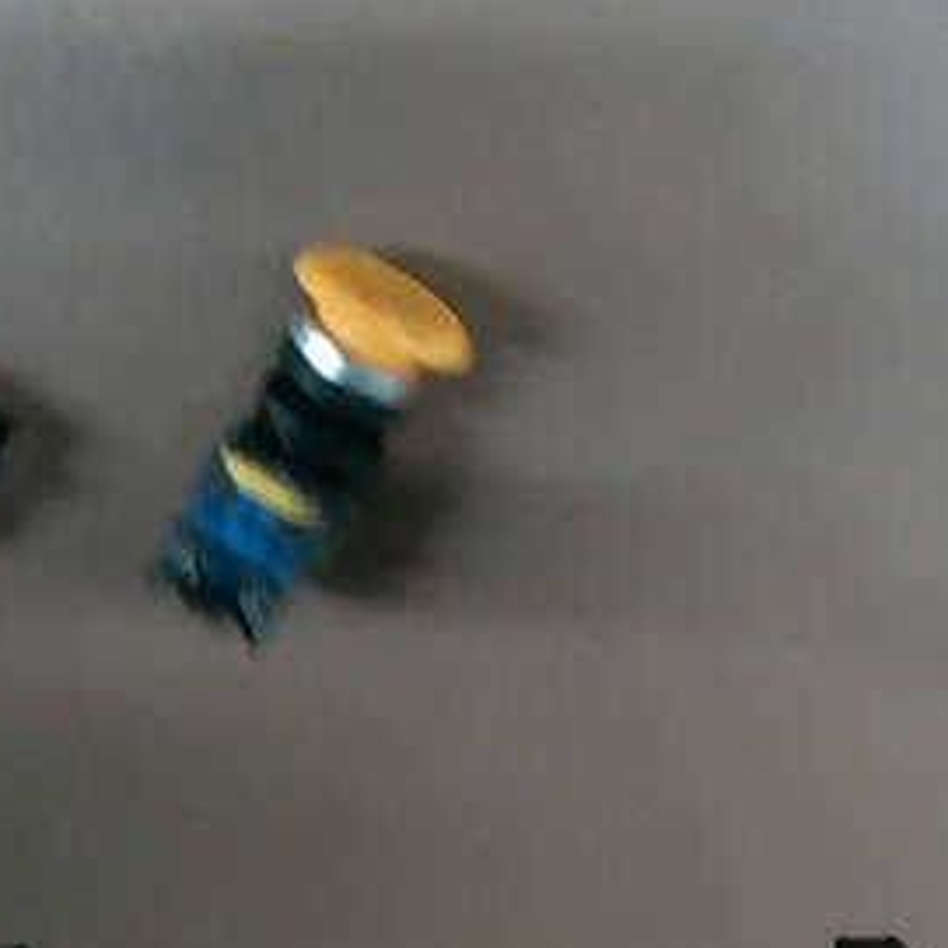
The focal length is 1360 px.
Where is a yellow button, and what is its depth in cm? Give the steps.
Pixel: (383, 316)
Edge pixels: (295, 272), (470, 360)
Span in pixels = √((470 - 295)² + (360 - 272)²) = 196 px
True span ≈ 4.0 cm
Depth = focal length × true span / span in pixels = 1360 × 4.0 / 196 = 27.8 cm
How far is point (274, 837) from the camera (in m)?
0.34
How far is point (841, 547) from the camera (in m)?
0.30
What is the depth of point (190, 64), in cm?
28.9
